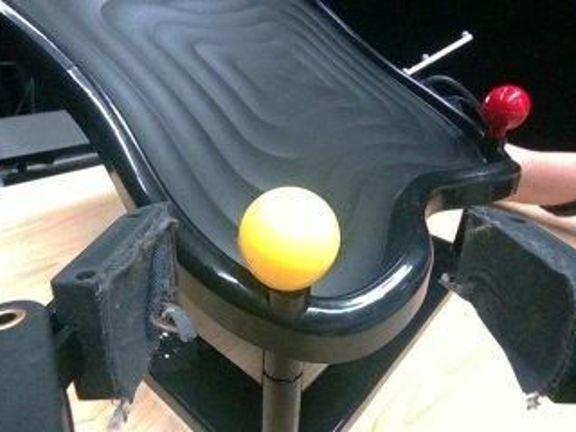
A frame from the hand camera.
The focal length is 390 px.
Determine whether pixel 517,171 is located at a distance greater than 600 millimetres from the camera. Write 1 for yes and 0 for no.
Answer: 0
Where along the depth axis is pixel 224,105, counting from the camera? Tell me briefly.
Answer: The estimated depth of pixel 224,105 from the camera is 215 millimetres.
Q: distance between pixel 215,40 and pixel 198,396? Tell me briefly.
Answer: The actual distance between pixel 215,40 and pixel 198,396 is close to 216 millimetres.
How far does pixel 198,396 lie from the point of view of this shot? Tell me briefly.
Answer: Pixel 198,396 sits 212 millimetres from the camera.
